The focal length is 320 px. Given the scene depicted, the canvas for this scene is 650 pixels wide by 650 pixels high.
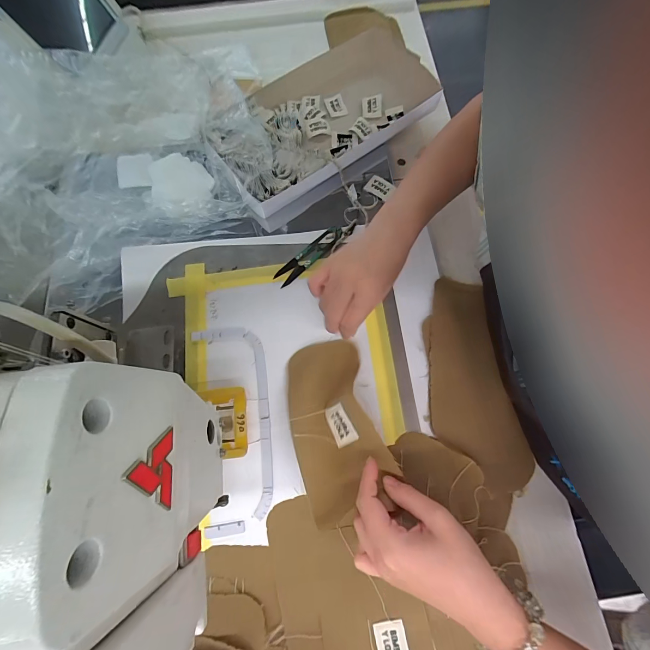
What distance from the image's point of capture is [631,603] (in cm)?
51.5

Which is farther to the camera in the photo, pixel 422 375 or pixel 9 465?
pixel 422 375

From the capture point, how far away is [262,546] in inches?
12.71

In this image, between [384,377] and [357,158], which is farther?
[357,158]

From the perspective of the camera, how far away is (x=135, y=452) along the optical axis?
0.15 meters

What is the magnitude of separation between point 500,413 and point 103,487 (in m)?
0.36

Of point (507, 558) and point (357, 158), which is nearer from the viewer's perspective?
point (507, 558)

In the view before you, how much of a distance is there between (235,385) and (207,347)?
57 millimetres

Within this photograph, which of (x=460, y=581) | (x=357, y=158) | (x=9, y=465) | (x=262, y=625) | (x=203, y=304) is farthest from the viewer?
(x=357, y=158)

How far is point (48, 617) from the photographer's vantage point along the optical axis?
3.86 inches

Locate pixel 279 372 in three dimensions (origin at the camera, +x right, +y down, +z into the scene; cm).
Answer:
(-5.3, 5.5, 37.5)

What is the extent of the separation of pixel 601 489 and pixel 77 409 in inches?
13.81

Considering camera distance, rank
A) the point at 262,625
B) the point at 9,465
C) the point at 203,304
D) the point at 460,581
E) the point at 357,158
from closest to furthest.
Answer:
the point at 9,465, the point at 460,581, the point at 262,625, the point at 203,304, the point at 357,158

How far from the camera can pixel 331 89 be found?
55.1cm

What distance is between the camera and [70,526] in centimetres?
11.1

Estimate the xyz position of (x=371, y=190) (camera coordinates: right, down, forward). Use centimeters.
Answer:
(6.3, -18.3, 44.2)

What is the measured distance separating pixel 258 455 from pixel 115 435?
0.762 ft

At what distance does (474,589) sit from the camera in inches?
9.08

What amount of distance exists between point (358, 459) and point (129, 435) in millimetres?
229

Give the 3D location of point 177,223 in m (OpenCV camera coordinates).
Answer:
(-0.198, -0.136, 0.436)

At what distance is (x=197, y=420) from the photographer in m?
0.24

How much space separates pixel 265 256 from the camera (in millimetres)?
415

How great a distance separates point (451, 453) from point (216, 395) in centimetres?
25.0
